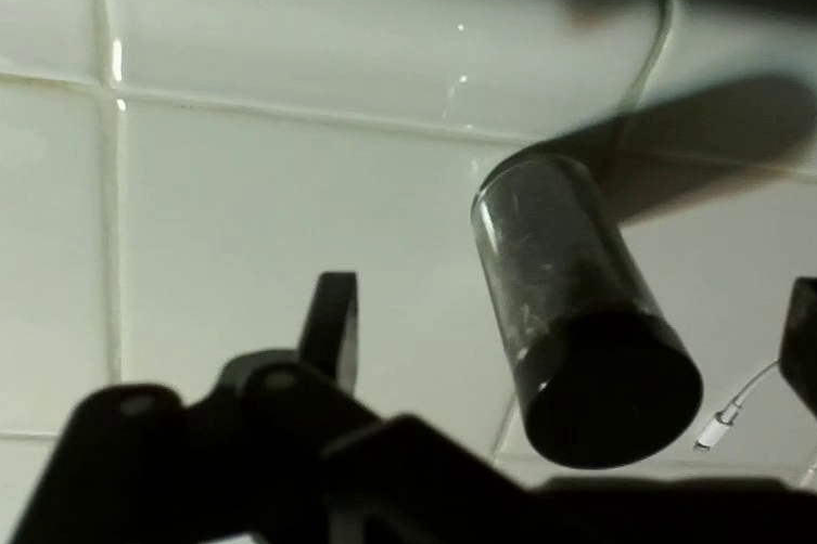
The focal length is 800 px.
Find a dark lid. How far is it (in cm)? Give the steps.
Pixel: (615, 397)
Edges: (521, 407), (697, 369)
Size in pixels = √((697 − 521)² + (407 − 369)²) = 180 px
Real size ≈ 4.3 cm
Depth = focal length × real size / size in pixels = 800 × 4.3 / 180 = 19.1 cm
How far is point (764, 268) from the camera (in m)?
0.296
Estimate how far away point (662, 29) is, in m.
0.236
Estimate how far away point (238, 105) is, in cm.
23.5
